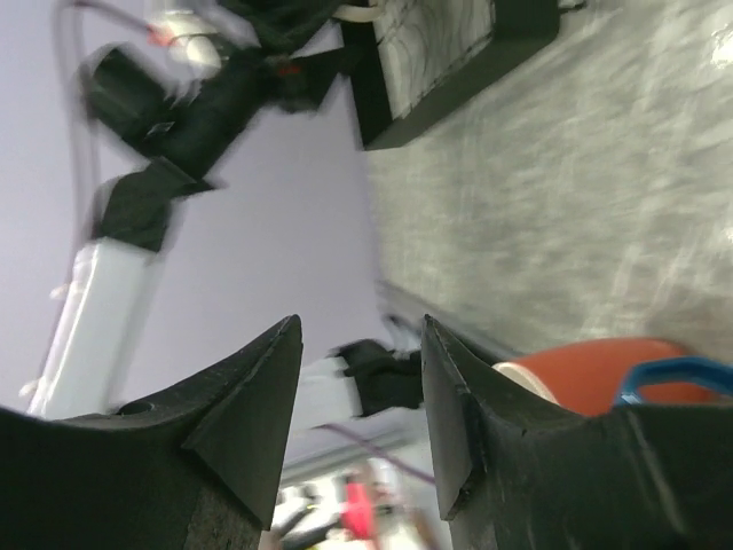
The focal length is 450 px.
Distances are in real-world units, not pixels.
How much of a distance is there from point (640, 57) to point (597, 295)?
0.499ft

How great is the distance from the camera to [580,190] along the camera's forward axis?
31.2cm

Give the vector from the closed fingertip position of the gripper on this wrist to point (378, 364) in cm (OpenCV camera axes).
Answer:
(0.9, 8.0, 33.4)

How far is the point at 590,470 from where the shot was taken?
37 mm

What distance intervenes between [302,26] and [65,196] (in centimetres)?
47.0

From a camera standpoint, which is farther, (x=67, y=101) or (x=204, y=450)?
(x=67, y=101)

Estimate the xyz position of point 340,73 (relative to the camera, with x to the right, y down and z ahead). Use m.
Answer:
(-0.036, -0.205, 0.464)

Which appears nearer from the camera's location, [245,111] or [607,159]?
[607,159]

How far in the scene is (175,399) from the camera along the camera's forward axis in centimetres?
8.1

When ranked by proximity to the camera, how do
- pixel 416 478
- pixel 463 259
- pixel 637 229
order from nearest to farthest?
1. pixel 637 229
2. pixel 463 259
3. pixel 416 478

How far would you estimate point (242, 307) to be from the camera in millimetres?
739

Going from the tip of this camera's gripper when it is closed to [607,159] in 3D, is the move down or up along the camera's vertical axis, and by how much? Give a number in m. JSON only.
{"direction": "up", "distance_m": 0.090}

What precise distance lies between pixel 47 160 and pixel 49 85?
0.334 ft

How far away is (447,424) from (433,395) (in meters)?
0.024

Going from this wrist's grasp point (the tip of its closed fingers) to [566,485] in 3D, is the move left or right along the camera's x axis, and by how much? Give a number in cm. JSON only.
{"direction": "right", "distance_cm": 2.3}

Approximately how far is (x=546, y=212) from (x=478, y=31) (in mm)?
168

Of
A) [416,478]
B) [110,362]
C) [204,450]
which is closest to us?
[204,450]

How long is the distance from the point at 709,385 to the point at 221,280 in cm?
66.3

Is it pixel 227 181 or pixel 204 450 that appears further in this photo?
pixel 227 181

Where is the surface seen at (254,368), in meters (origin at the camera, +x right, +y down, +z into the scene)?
(-0.026, 0.021, 0.098)

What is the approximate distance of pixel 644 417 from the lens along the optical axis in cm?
3.3

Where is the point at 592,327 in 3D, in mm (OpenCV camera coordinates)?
(159, 40, 328)

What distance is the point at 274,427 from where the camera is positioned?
0.112 m

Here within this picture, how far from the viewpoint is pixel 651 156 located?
0.833 feet

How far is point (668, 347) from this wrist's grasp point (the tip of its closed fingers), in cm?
21.0

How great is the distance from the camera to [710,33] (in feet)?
0.694

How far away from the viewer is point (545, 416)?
0.070 metres
